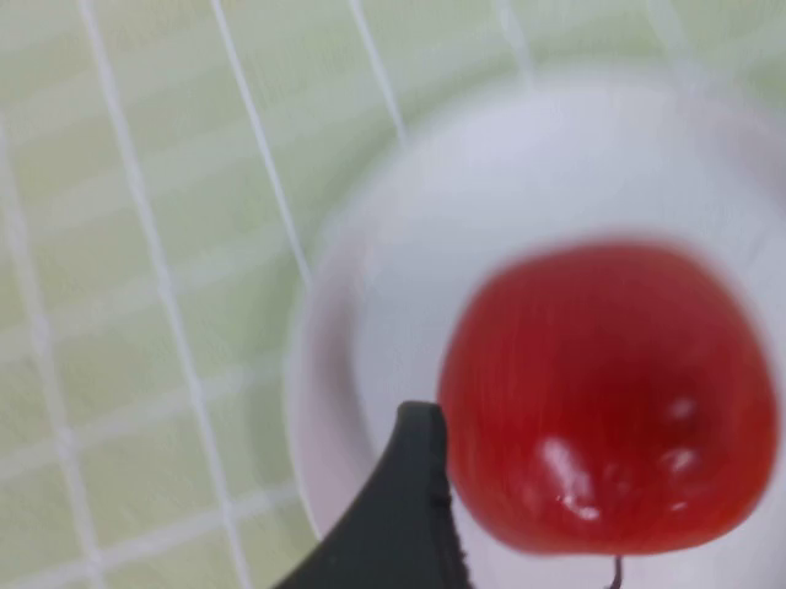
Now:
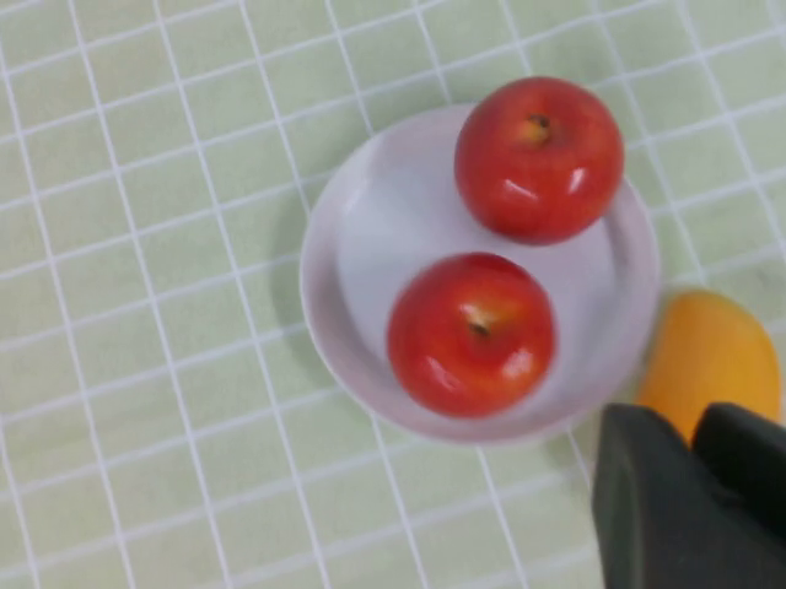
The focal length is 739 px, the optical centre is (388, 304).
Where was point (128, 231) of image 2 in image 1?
[30, 348]
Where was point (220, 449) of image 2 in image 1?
out of view
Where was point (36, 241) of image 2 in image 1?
out of view
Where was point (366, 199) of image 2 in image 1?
[397, 280]
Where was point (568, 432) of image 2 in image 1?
out of view
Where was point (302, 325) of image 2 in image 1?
[297, 497]
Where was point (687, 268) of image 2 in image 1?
out of view
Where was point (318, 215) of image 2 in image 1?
[317, 310]
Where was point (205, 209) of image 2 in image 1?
[147, 307]
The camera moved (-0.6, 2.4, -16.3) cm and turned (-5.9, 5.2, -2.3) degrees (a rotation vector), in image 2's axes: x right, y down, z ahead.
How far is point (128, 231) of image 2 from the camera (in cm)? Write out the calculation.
Same point in image 1: (30, 348)
Lens distortion: small
Corrected for the turn = (30, 348) rotated by (5.9, -5.2, 2.3) degrees = (-57, 256)
Disparity in x = -57 - 128 = -185 px
Pixels from centre = -57 - 388 = -445 px
Depth = (focal length * move right - pixels from centre * move ahead) / disparity = (739 * (-0.6) - (-445) * (-16.3)) / (-185) = (-443.4 - 7253.5) / (-185) = -7696.9 / (-185) = 41.6 cm
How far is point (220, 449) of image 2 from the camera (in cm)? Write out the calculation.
Same point in image 1: out of view, so can't triangulate
Estimated depth ≈ 39.5 cm
